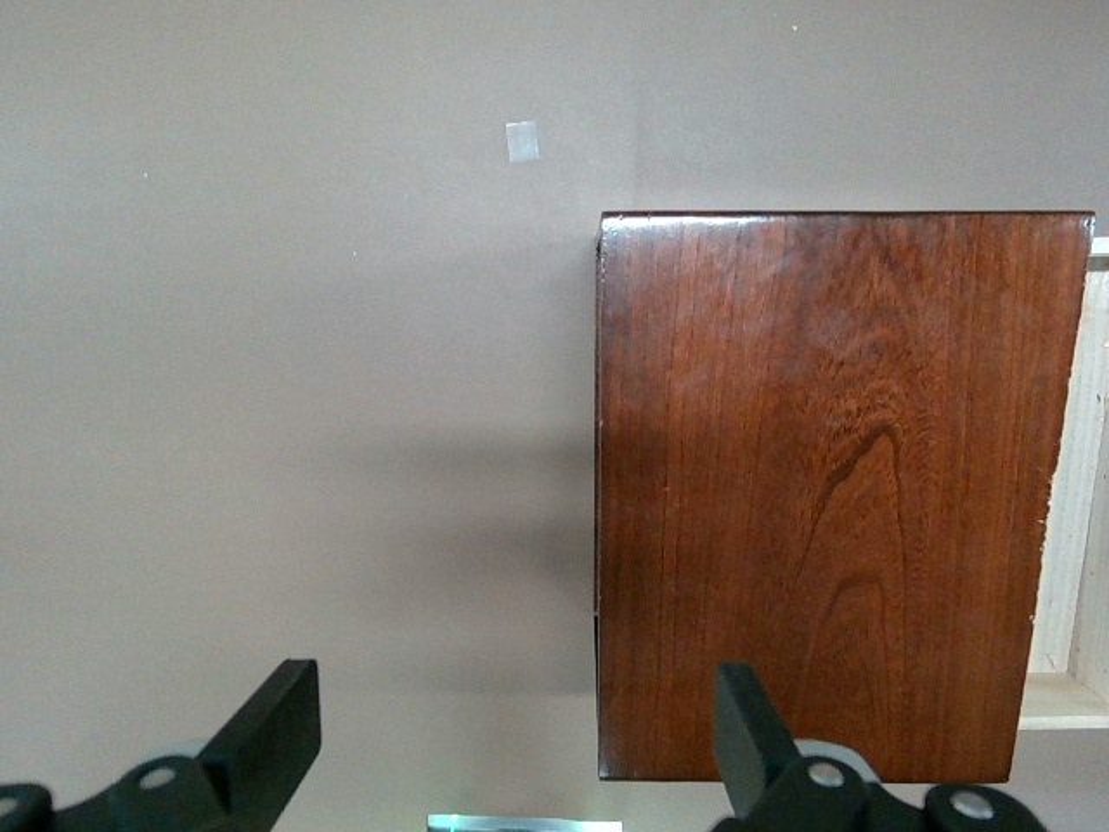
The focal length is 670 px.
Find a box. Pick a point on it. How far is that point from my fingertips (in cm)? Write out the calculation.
Where the fingertips would meet: pixel (517, 677), depth ≈ 16.4 cm
Box: pixel (815, 487), depth ≈ 37.7 cm
Ahead = object depth − fingertip depth = 37.7 − 16.4 = 21.3 cm
Right of the fingertips ≈ 15.4 cm
Down from the fingertips ≈ -2.6 cm
Straight-line distance = √(ahead² + right² + down²) = √(21.3² + 15.4² + (-2.6)²) = 26.4 cm
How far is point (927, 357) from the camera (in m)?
0.361
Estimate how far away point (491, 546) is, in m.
0.611
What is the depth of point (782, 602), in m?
0.392
